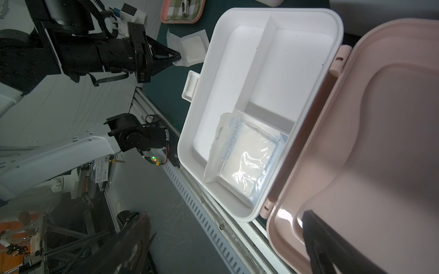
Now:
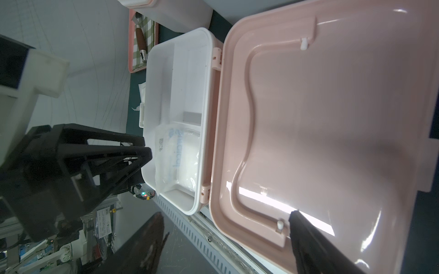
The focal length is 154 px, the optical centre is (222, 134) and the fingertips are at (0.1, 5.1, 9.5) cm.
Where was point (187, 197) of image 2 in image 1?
[233, 197]
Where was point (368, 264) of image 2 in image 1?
out of view
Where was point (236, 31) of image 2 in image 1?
[380, 32]
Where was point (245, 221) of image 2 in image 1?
[303, 248]
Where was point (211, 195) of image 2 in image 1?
[274, 211]
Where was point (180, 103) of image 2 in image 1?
[247, 90]
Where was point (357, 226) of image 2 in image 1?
out of view
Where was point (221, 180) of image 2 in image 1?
[288, 199]
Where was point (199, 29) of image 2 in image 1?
[324, 12]
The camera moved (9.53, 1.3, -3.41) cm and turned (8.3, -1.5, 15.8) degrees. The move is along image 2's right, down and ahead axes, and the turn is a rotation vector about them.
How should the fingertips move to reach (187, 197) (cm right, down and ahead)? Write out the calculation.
Match in image 1: (233, 197)
Lens distortion: small
Without the rotation = (233, 197) rotated by (-8.3, 1.5, -15.8) degrees = (259, 218)
Shift in x = 259 - 187 = 72 px
Pixels from centre = 259 - 222 = 37 px
Depth = (focal length × move right - pixels from centre × move ahead) / shift = (154 × 9.53 - 37 × (-3.41)) / 72 = (1467.62 - (-126.17)) / 72 = 1593.79 / 72 = 22.1 cm
Right of the camera ≈ -5.1 cm
Down from the camera ≈ 8.4 cm
Offset = (right, down, depth) - fingertips = (-5.1, 8.4, 22.1) - (0.1, 5.1, 9.5) = (-5.2, 3.3, 12.6) cm
Between the fingers? no
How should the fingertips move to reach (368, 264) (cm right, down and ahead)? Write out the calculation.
Match in image 1: out of view, so can't triangulate
Depth by eye ≈ 11.8 cm
Right of the camera ≈ 11.2 cm
Down from the camera ≈ 9.3 cm
Offset = (right, down, depth) - fingertips = (11.2, 9.3, 11.8) - (0.1, 5.1, 9.5) = (11.1, 4.2, 2.3) cm
Between the fingers? no
